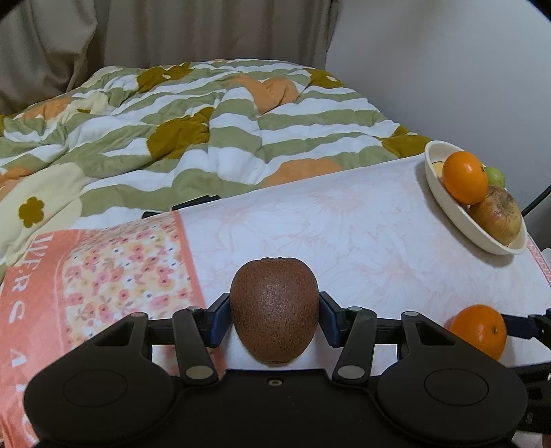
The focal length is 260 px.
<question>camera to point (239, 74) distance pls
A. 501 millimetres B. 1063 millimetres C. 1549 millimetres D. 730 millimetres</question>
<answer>D.</answer>
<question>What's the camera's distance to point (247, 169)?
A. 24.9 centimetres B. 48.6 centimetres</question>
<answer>B.</answer>
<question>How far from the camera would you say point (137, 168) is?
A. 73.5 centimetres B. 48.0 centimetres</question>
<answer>B.</answer>
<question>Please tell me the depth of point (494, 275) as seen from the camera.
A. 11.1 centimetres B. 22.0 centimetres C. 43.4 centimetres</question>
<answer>B.</answer>
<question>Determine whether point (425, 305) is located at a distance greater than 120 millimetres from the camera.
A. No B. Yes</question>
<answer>B.</answer>
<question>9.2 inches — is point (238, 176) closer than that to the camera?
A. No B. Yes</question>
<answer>A.</answer>
